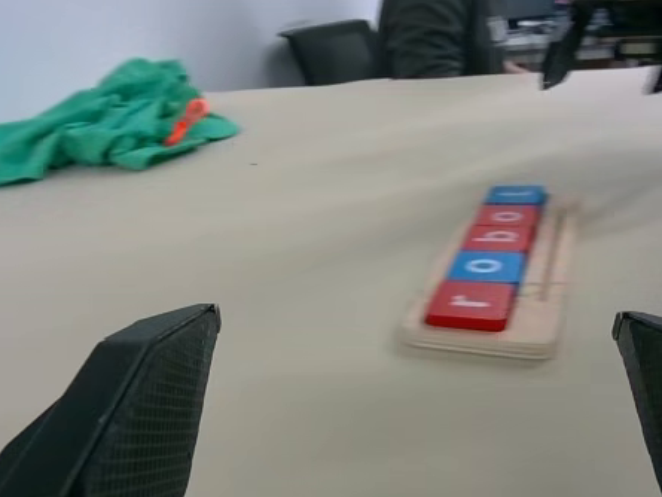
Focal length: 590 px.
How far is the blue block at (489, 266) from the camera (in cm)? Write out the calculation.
Real size ≈ 2.9 cm
Endpoints: (453, 264), (524, 269)
Size in the image = sqrt((524 - 453)^2 + (269 - 264)^2) = 71 px
Distance = focal length * real size / size in the image = 590 * 2.9 / 71 = 24.1 cm
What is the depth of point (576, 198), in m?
0.313
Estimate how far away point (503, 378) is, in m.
0.192
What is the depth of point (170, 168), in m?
0.519
